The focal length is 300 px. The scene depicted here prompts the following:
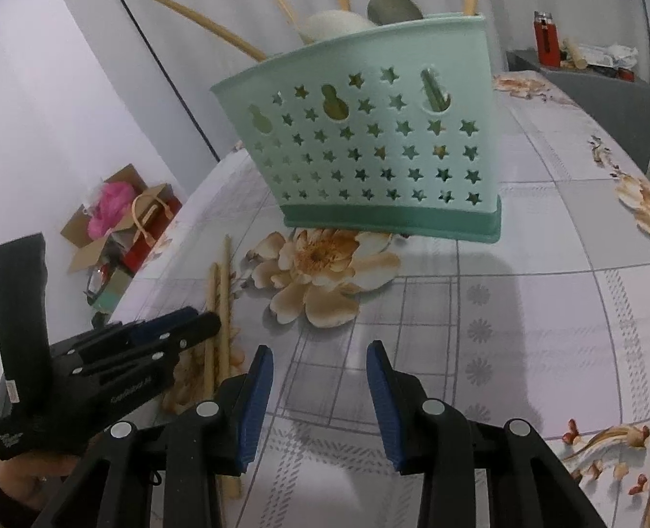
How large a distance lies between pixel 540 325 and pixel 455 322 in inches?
2.10

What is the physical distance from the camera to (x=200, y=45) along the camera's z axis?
0.919m

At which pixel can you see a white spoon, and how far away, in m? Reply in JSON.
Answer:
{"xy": [331, 25], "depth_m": 0.158}

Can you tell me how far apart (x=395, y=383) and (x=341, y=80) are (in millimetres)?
154

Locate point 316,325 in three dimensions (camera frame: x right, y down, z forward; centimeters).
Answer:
(-0.6, 4.0, 19.3)

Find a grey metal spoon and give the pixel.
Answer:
[394,5]

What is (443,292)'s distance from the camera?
17.6 cm

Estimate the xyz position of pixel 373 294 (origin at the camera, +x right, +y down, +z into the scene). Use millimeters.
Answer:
(32, 20, 195)

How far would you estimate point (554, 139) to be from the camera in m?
0.235

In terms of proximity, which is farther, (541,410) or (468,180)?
(468,180)

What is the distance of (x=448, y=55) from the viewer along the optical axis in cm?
10.9

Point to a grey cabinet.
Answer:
(602, 89)

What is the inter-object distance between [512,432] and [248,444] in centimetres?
7.5

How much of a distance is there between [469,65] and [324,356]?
181 millimetres

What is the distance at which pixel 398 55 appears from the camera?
4.76 inches

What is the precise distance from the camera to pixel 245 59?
38.41 inches

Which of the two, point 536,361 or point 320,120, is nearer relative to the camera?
point 536,361

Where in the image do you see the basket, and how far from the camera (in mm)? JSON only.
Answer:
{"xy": [369, 128], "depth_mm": 166}

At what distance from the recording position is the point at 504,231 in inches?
7.40

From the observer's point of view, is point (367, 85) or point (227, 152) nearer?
point (367, 85)

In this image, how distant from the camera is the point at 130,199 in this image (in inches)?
40.62
